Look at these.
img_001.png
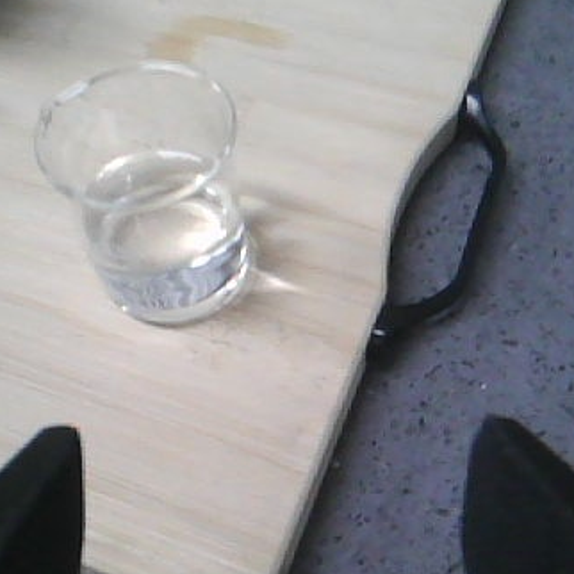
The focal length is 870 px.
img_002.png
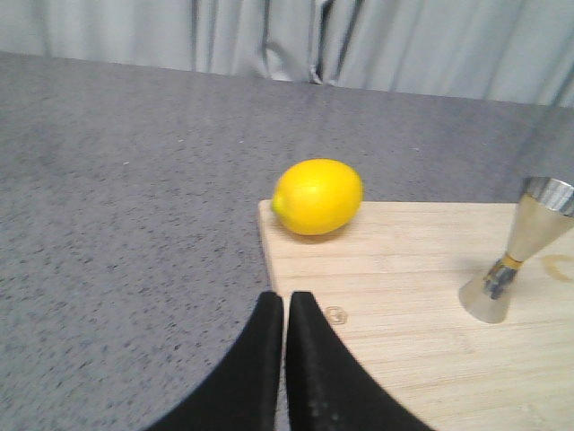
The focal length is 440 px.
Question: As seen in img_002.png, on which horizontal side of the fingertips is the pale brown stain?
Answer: right

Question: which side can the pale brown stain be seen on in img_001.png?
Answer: left

